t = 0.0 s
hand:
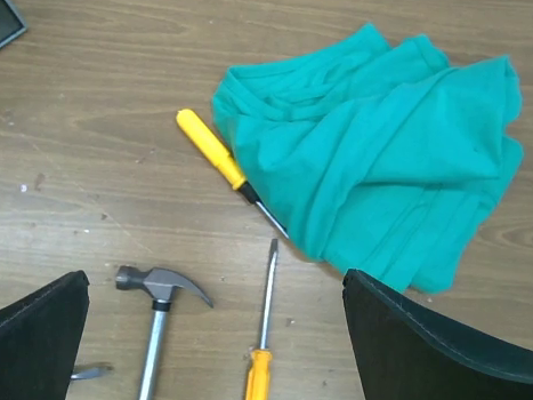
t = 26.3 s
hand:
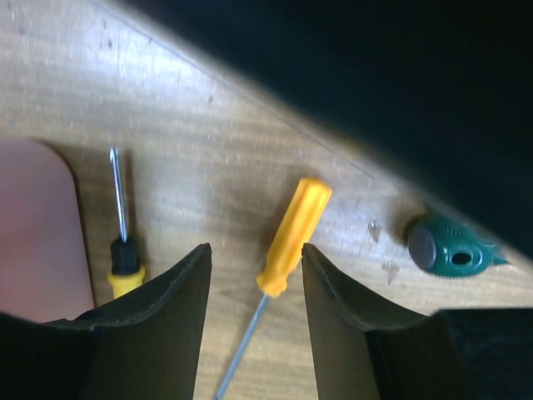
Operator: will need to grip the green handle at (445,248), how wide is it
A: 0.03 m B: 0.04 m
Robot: A
